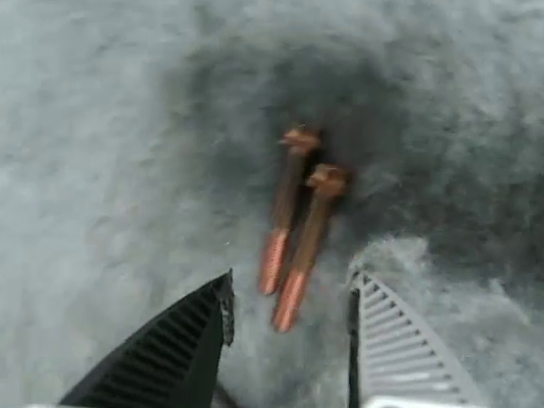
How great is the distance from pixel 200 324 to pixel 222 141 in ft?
0.37

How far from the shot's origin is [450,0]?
6.65 inches

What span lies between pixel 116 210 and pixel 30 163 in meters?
0.07

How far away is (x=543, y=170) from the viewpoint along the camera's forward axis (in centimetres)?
15.8

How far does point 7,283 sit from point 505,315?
0.27 metres

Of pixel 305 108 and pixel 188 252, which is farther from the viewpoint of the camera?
pixel 188 252

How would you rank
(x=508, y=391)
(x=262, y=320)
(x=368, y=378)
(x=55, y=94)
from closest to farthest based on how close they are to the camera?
(x=368, y=378), (x=508, y=391), (x=262, y=320), (x=55, y=94)

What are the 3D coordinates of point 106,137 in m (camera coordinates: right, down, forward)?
(-0.087, -0.035, 0.232)

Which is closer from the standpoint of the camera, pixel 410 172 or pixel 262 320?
pixel 410 172

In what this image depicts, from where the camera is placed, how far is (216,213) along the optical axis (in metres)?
0.21

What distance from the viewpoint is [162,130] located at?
218 mm

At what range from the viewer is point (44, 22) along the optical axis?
249 millimetres

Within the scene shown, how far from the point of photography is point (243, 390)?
205mm

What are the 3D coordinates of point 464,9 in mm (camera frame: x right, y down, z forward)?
(70, -71, 167)

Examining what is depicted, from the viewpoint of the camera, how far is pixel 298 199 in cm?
18.6

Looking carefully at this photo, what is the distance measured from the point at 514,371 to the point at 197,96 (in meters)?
0.17

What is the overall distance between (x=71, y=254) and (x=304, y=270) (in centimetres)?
13.8

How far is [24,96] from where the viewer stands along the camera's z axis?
256 millimetres

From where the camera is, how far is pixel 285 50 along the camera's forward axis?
0.19m

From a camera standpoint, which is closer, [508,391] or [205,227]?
[508,391]

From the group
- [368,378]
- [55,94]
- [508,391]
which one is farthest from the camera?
[55,94]

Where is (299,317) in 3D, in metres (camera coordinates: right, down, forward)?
(0.012, 0.049, 0.193)

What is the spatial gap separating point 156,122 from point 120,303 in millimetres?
96
